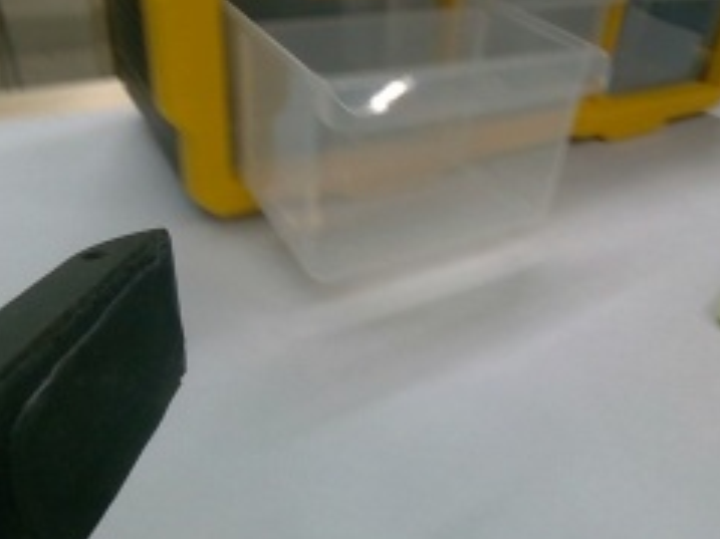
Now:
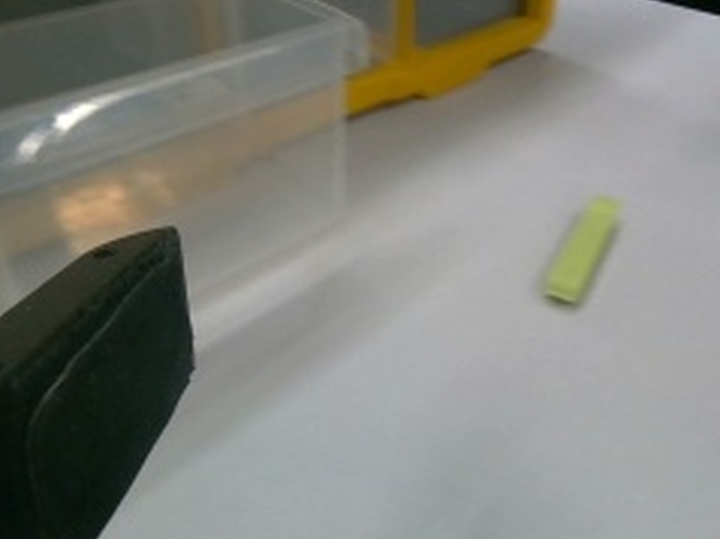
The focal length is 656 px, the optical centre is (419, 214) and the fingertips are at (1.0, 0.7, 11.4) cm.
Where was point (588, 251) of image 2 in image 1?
out of view
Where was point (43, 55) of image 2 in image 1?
[340, 47]
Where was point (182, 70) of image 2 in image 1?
[471, 66]
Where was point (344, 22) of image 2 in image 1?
[589, 51]
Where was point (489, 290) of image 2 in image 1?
[665, 307]
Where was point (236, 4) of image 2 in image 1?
[484, 29]
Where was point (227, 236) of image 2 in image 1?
[439, 221]
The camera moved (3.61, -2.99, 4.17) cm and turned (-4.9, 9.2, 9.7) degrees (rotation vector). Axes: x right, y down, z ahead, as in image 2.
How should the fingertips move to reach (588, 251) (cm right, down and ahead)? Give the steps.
Same point in image 1: out of view, so can't triangulate
Depth by eye ≈ 27.1 cm
Right of the camera = (x − centre x) × depth / focal length = (588 − 419) × 27.1 / 656 = 7.0 cm
Down from the camera = (y − centre y) × depth / focal length = (251 − 214) × 27.1 / 656 = 1.5 cm
Offset = (right, down, depth) − fingertips = (7.0, 1.5, 27.1) − (1.0, 0.7, 11.4) = (6.0, 0.8, 15.7) cm
Would closing now pinch that exact spot? no
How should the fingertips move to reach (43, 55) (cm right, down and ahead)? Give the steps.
Same point in image 1: (340, 47)
Lens distortion: small
Corrected for the turn = (340, 47) rotated by (4.9, -9.2, -9.7) degrees = (193, 5)
Disparity in x = 193 − 43 = 150 px
Pixels from centre = 193 − 419 = -226 px
Depth = (focal length × move right − pixels from centre × move ahead) / disparity = (656 × 3.61 − (-226) × 4.17) / 150 = (2368.16 − (-942.42)) / 150 = 3310.58 / 150 = 22.1 cm
Right of the camera = (x − centre x) × depth / focal length = (43 − 419) × 22.1 / 656 = -12.7 cm
Down from the camera = (y − centre y) × depth / focal length = (55 − 214) × 22.1 / 656 = -5.4 cm
Offset = (right, down, depth) − fingertips = (-12.7, -5.4, 22.1) − (1.0, 0.7, 11.4) = (-13.7, -6.1, 10.7) cm
Would closing now pinch that exact spot? no
